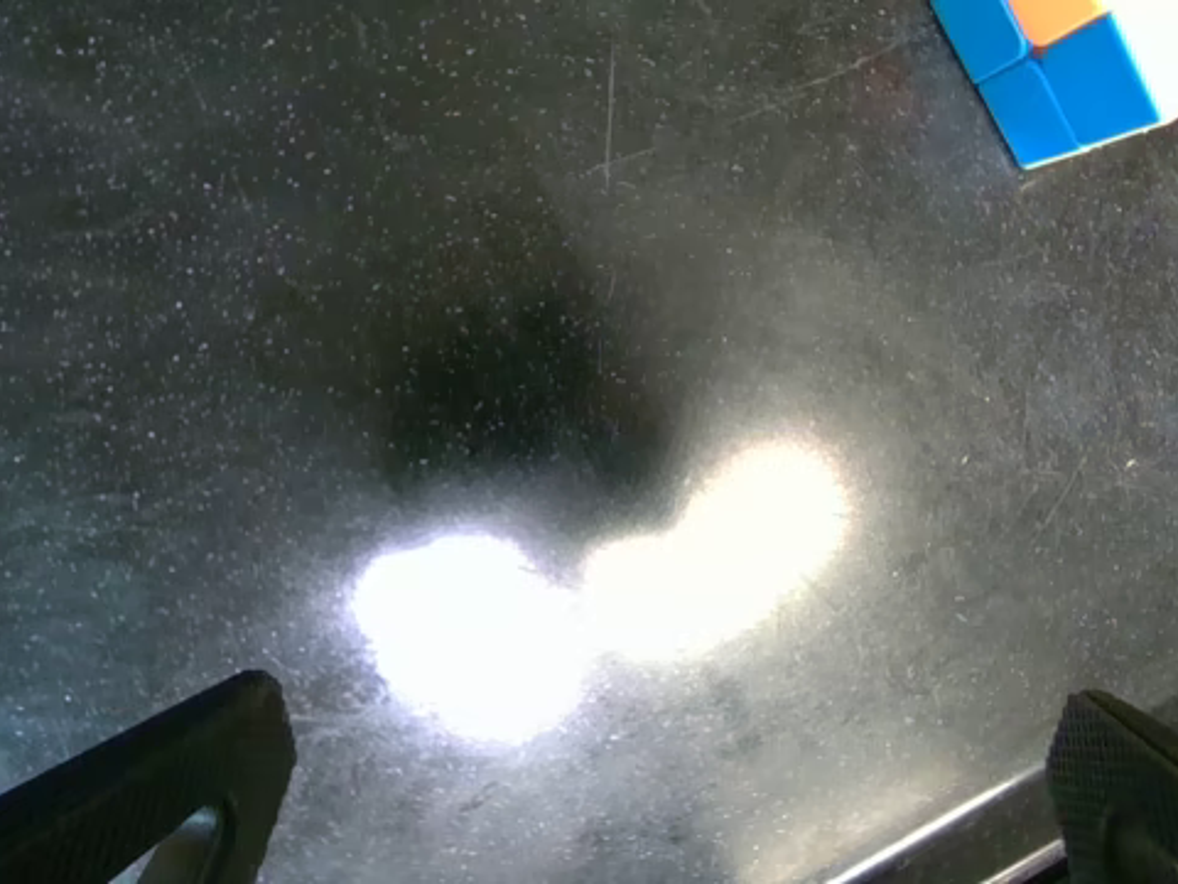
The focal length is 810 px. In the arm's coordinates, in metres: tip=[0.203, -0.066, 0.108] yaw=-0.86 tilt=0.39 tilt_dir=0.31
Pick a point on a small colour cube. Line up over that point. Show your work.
Small colour cube: pixel (1093, 69)
Going straight down, the gripper lands at: (612, 515)
Offset right in the picture ≈ 0.099 m
Offset up in the picture ≈ 0.102 m
Picture right, in the arm's axes = (cos(yaw), sin(yaw)) = (cos(-0.86), sin(-0.86)) = (0.652, -0.758)
Picture up, in the arm's axes = (-sin(yaw), cos(yaw)) = (0.758, 0.652)
Move = offset right × picture right + offset up × picture up = 0.099 × (0.652, -0.758) + 0.102 × (0.758, 0.652) = (0.142, -0.009) m
New position = tip + move = (0.203, -0.066) + (0.142, -0.009) = (0.345, -0.075) m
Length of the move = √(0.142² + (-0.009)²) = 0.142 m
Lined up to begin with (within 0.02 m)? 0.142 ≥ 0.02, so no
